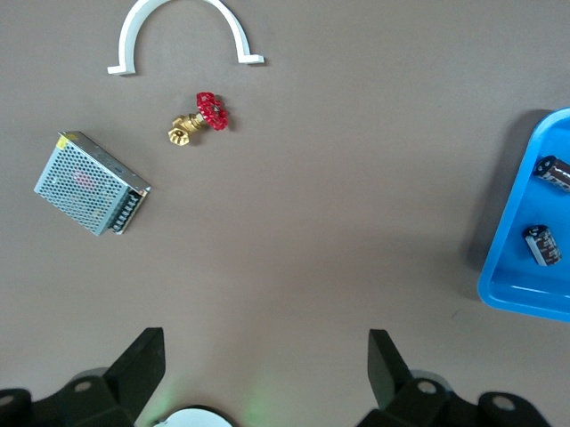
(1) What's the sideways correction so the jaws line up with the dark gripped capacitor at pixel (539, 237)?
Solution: My estimate is 32.8 cm right.
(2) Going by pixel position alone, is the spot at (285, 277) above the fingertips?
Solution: Yes.
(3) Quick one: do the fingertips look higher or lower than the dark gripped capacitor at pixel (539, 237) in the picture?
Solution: The fingertips are lower in the picture.
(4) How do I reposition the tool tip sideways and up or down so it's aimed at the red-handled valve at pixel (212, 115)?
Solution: Shift it 8.2 cm left and 16.4 cm up.
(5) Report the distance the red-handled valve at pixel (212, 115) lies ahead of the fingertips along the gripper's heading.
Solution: That'd be 27.1 cm.
